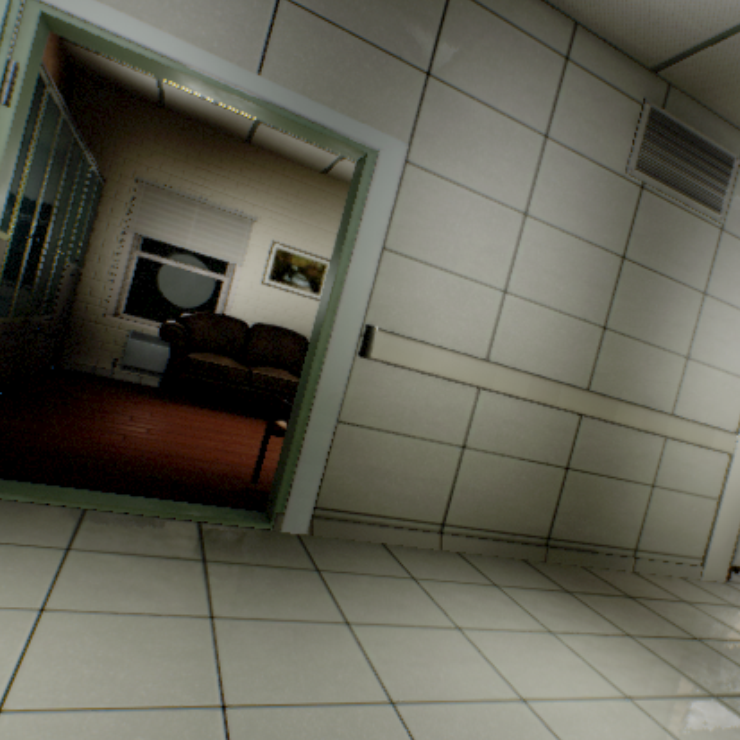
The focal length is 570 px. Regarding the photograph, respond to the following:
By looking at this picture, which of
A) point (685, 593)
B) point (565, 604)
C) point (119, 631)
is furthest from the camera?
point (685, 593)

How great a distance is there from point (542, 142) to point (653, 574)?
10.3ft

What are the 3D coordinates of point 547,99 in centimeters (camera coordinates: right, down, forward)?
(109, -163, 339)

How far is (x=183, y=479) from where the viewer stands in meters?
3.72

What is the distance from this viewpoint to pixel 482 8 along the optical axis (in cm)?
322

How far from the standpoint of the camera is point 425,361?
3.25 meters

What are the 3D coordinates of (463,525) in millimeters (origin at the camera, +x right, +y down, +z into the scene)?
(594, 971, 3491)

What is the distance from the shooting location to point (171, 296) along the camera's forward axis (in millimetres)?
7735

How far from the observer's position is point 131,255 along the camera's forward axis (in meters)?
7.53

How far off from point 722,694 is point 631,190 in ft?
9.67

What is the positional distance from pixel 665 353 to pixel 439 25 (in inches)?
101

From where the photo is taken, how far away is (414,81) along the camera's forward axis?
3137mm

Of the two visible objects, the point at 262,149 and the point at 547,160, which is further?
the point at 262,149

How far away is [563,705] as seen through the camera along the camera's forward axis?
1.92m

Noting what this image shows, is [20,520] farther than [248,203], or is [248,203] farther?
[248,203]

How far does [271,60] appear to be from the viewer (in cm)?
292

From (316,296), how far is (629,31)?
5.45 metres

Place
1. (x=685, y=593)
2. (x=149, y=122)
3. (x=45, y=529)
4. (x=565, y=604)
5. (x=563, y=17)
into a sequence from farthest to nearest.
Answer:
(x=149, y=122) > (x=685, y=593) > (x=563, y=17) > (x=565, y=604) > (x=45, y=529)

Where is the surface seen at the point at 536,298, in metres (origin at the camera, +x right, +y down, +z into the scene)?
(1.06, -0.45, 3.50)

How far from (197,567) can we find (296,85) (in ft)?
7.58

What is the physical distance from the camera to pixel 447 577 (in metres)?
2.97

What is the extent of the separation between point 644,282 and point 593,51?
4.88 ft
